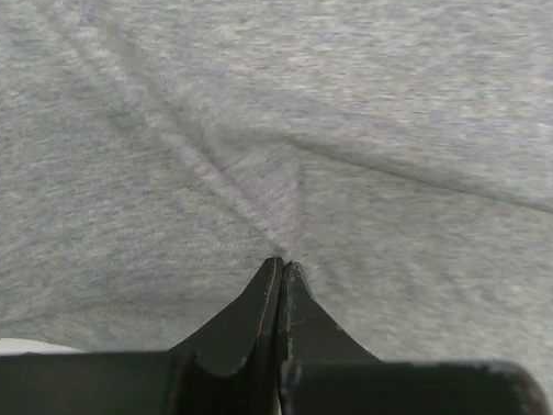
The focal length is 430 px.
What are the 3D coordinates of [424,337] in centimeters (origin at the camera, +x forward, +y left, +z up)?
(18.9, -6.7, -5.9)

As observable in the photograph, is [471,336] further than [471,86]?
Yes

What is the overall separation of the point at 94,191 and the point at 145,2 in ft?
0.240

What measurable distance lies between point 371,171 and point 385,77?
0.122ft

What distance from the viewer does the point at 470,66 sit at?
16.2cm

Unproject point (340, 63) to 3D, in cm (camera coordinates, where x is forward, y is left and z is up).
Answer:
(16.1, -2.5, 5.5)

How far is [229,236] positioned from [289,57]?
0.073 meters

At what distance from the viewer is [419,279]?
0.182 meters

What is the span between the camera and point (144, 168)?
6.66 inches

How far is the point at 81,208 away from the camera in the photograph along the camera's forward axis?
173 millimetres

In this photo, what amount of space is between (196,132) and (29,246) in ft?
0.267

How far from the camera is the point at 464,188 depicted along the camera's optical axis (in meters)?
0.172

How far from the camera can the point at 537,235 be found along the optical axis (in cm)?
17.9

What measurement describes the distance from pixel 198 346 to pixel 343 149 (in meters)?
0.107

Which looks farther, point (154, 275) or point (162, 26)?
point (154, 275)

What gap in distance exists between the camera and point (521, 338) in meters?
0.191

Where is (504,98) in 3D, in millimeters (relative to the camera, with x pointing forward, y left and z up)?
(165, -92, 44)

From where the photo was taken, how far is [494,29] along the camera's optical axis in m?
0.159

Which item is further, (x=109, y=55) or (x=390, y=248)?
(x=390, y=248)

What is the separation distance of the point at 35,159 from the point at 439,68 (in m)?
0.160

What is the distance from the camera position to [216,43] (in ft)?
0.519
